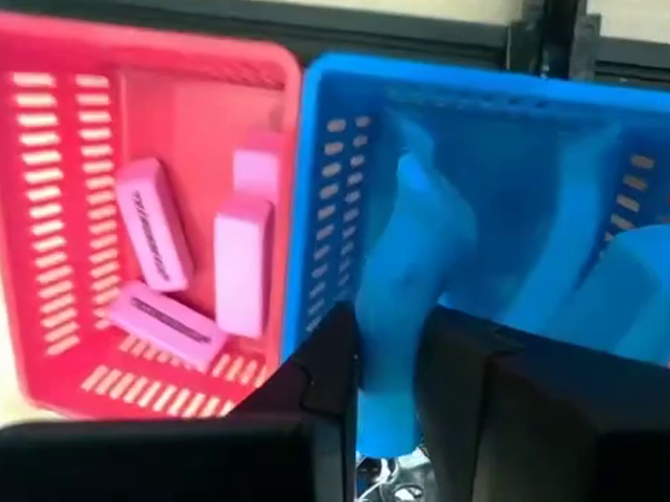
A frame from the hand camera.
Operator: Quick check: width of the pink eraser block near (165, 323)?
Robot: 2.1 cm
